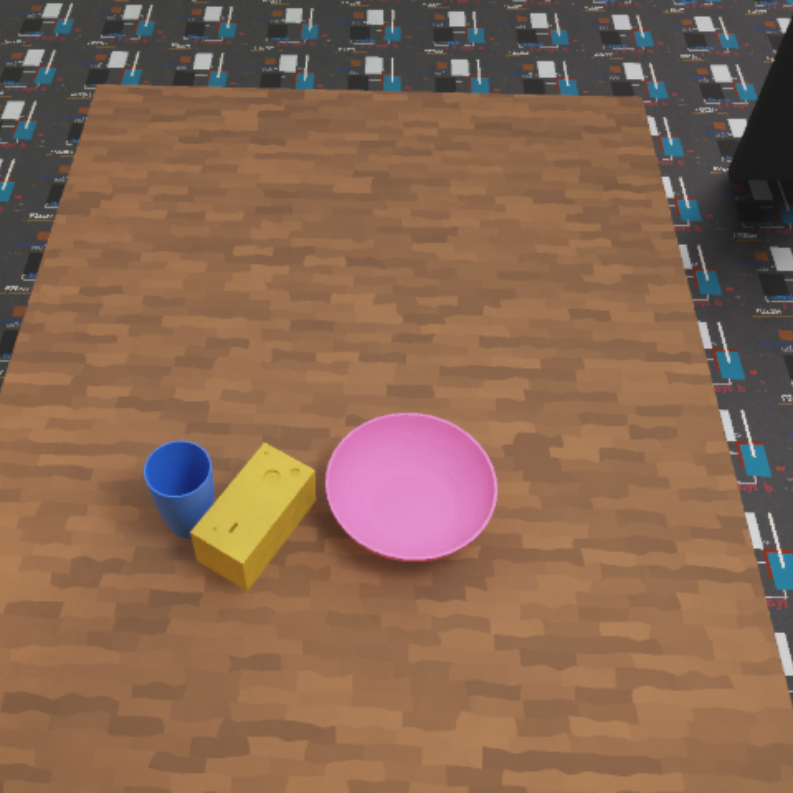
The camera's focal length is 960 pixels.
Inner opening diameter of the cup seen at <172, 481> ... 6.9 centimeters
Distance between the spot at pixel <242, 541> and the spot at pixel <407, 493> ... 22.0 centimeters
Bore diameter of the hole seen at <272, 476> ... 1.9 centimeters
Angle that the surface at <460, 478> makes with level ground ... 37°
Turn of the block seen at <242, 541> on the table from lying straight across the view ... 60°
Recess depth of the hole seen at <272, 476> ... 0.5 centimeters
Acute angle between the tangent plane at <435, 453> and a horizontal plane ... 40°
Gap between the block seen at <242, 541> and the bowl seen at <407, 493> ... 1.2 centimeters
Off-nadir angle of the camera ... 37°
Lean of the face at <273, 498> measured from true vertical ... 90°
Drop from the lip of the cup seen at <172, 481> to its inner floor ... 10.4 centimeters
